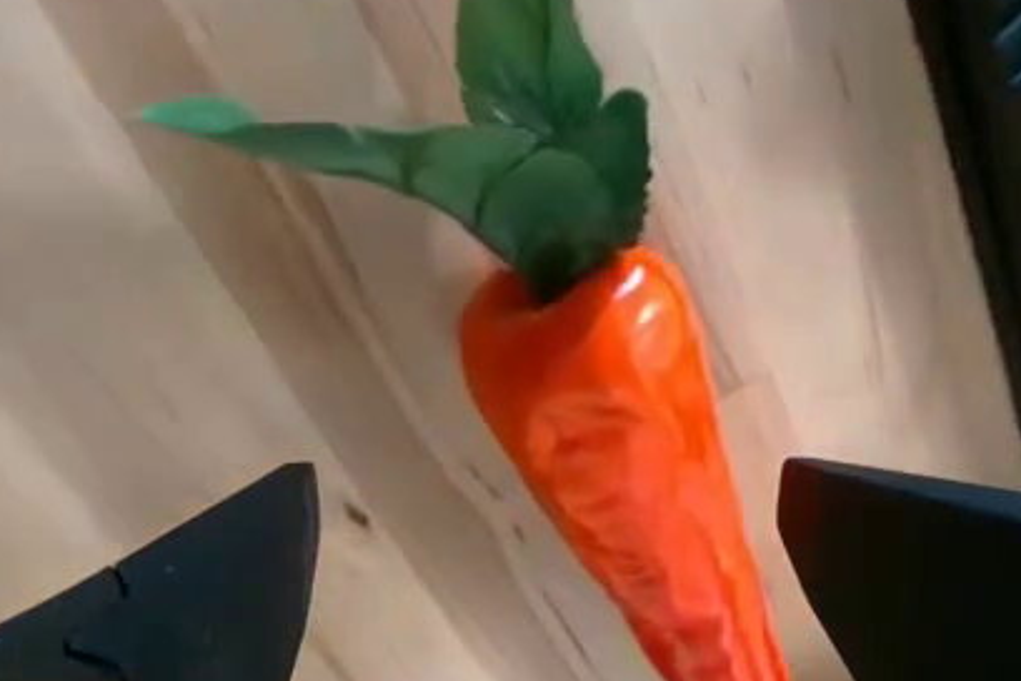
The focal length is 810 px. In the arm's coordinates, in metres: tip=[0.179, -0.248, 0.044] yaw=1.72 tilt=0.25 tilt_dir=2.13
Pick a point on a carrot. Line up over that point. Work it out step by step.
Carrot: at (626, 444)
Where the gripper would land: (506, 430)
Gap right in the image ≈ 0.018 m
Gap up in the image ≈ -0.002 m
Image right, in the arm's axes = (cos(yaw), sin(yaw)) = (cos(1.72), sin(1.72)) = (-0.149, 0.989)
Image up, in the arm's axes = (-sin(yaw), cos(yaw)) = (-0.989, -0.149)
Move = gap right × image right + gap up × image up = 0.018 × (-0.149, 0.989) + (-0.002) × (-0.989, -0.149) = (-0.001, 0.018) m
Target = tip + move = (0.179, -0.248) + (-0.001, 0.018) = (0.178, -0.230) m
Length of the move = √((-0.001)² + 0.018²) = 0.018 m
Lined up before moving (within 0.02 m)? 0.018 < 0.02, so yes
